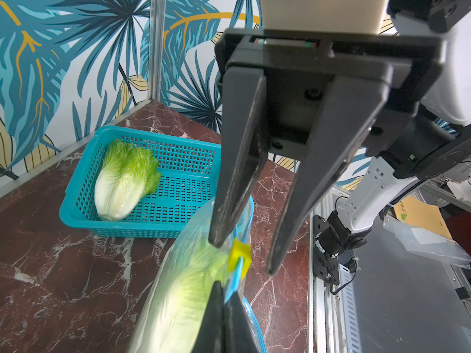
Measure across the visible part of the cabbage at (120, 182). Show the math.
True span ~ 12.6 cm
Edge pixels: (98, 175), (152, 193)
Span in pixels = sqrt((152 - 98)**2 + (193 - 175)**2) = 57 px
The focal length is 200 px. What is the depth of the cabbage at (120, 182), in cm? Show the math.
Depth = focal length * true span / span in pixels = 200 * 12.6 / 57 = 44.2 cm
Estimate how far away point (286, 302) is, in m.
0.46
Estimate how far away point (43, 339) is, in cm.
30.8
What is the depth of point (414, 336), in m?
0.50
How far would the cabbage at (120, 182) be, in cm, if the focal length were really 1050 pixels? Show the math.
Depth = focal length * true span / span in pixels = 1050 * 12.6 / 57 = 232.1 cm
